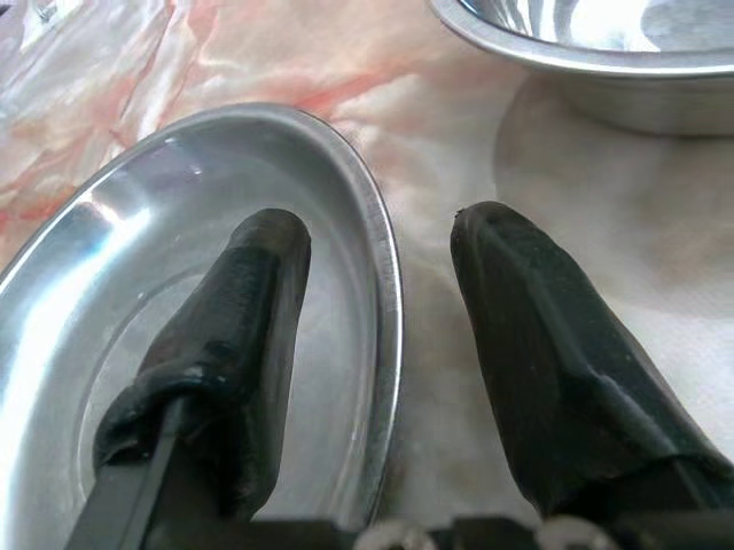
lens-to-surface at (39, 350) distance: 0.176 m
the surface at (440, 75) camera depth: 0.158 m
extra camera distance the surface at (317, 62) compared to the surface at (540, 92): 0.065 m
